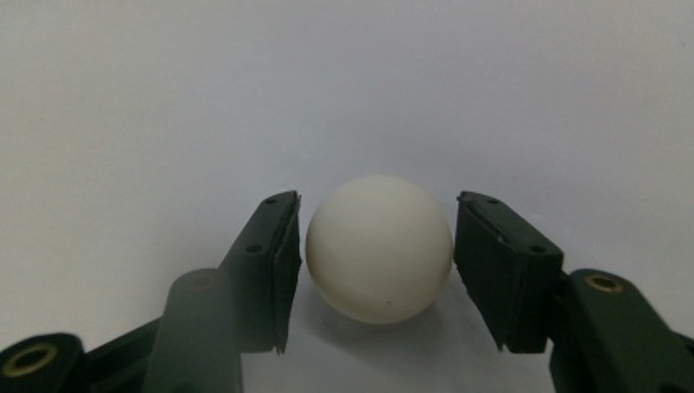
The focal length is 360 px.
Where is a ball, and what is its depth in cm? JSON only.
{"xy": [378, 259], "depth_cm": 7.6}
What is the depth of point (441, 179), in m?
0.137
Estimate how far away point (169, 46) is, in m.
0.194
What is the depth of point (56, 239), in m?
0.129
